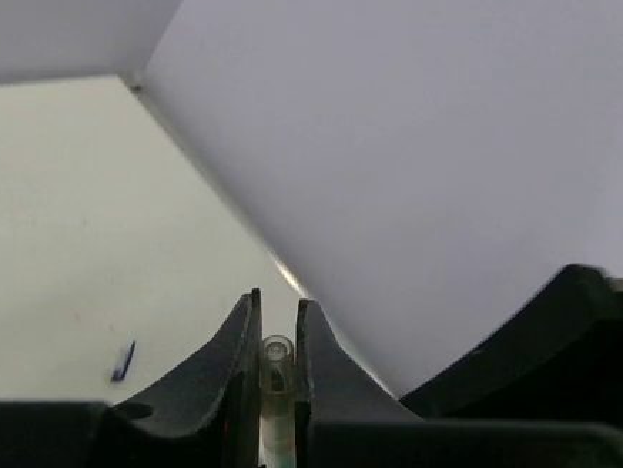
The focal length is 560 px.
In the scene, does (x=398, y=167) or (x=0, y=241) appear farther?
(x=398, y=167)

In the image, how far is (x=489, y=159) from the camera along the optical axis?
659 mm

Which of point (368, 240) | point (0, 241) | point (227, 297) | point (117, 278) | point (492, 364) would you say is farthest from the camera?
point (368, 240)

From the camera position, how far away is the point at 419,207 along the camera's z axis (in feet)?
2.35

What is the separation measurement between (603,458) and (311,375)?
6.3cm

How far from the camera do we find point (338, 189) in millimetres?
763

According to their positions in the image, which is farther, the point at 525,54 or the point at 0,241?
the point at 525,54

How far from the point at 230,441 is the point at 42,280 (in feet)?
1.74

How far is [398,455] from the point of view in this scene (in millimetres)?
33

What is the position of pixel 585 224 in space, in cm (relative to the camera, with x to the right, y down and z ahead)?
(31.0, -1.0, 63.1)

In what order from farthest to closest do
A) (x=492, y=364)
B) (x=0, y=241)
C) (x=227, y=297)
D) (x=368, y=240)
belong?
(x=368, y=240) → (x=227, y=297) → (x=0, y=241) → (x=492, y=364)

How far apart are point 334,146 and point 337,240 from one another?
0.433 ft

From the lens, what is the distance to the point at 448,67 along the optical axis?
65.2 cm

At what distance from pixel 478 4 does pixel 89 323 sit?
536 mm

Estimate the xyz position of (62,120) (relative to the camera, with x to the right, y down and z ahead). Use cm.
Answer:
(-31.6, -14.3, 70.3)

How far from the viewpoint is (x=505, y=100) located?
0.63 meters

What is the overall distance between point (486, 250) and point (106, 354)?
0.46m

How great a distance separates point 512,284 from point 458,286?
0.222ft

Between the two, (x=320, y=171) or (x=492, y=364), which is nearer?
(x=492, y=364)

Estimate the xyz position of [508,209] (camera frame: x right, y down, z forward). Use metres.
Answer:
(0.234, -0.029, 0.665)

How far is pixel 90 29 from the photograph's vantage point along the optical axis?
0.70 meters

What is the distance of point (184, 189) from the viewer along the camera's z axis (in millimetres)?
771

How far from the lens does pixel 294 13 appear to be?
2.369 feet
